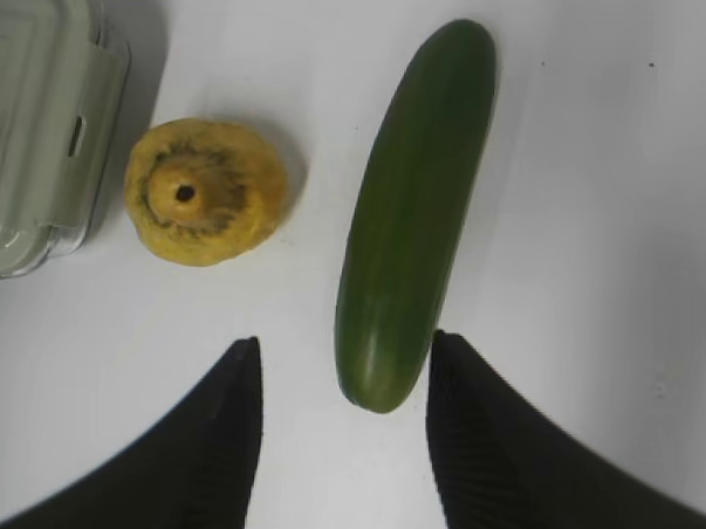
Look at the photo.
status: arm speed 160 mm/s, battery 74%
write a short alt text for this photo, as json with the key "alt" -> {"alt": "a cucumber and a round yellow fruit or squash on a white surface, with dark gripper fingers below and part of a container in the corner"}
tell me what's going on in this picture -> a dark green cucumber lies on a white surface, with a bumpy yellow fruit or squash to its left. part of a pale grey-green container with clear edges shows in the top left corner. two dark gripper fingers reach in from the bottom, with the lower end of the cucumber near them.
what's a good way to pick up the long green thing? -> grip it gently across the middle
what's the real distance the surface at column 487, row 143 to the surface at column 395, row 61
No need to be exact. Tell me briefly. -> Just about 0.06 m.
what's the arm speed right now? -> 160 mm/s
